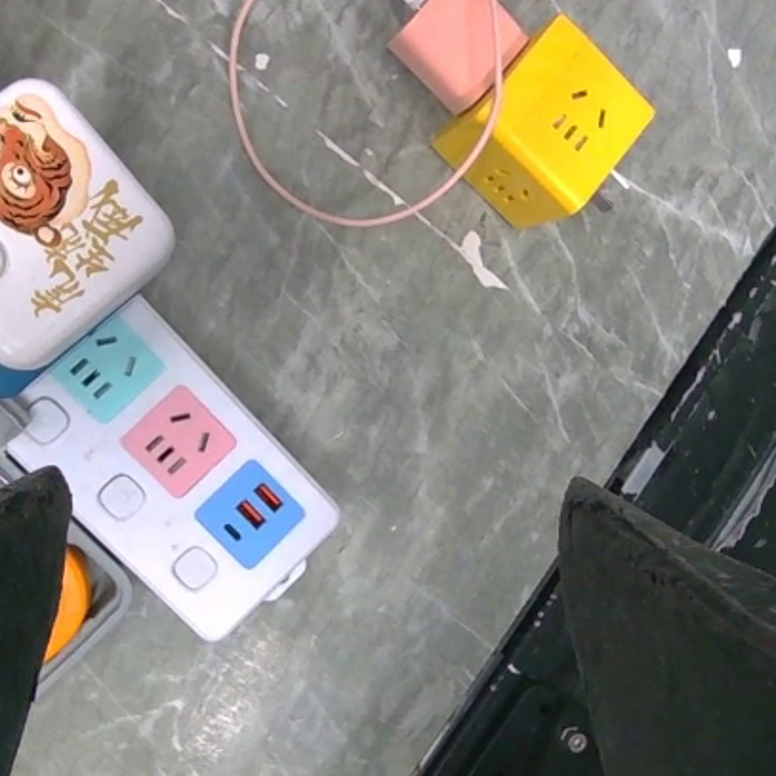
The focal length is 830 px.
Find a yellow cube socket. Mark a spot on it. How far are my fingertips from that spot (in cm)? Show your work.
Where the fingertips would meet: at (312, 490), depth: about 14.9 cm
Yellow cube socket: at (576, 113), depth: about 33.3 cm
Forward = object depth - fingertip depth = 33.3 - 14.9 = 18.4 cm
Right of the fingertips: about 9.9 cm
Down from the fingertips: about -13.1 cm
Total distance = sqrt(forward^2 + right^2 + down^2) = sqrt(18.4^2 + 9.9^2 + (-13.1)^2) = 24.7 cm
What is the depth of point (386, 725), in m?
0.39
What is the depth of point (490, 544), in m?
0.40
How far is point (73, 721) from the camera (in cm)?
35.7
